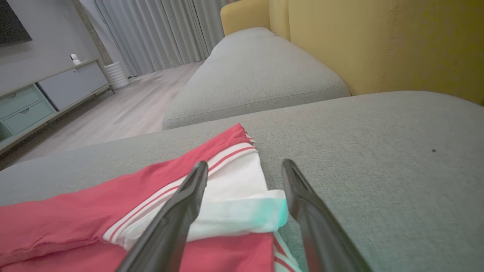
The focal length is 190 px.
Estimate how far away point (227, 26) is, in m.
2.343
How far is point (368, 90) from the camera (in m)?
0.470
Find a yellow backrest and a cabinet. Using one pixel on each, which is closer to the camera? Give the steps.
Yellow backrest: pixel (378, 45), depth ≈ 40.5 cm
Cabinet: pixel (57, 91), depth ≈ 184.6 cm
Depths: 40.5 < 184.6
Answer: yellow backrest
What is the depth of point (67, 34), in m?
2.275
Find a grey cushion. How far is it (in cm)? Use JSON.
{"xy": [378, 170], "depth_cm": 17.7}
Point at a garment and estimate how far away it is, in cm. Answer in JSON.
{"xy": [94, 223], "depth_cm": 15.9}
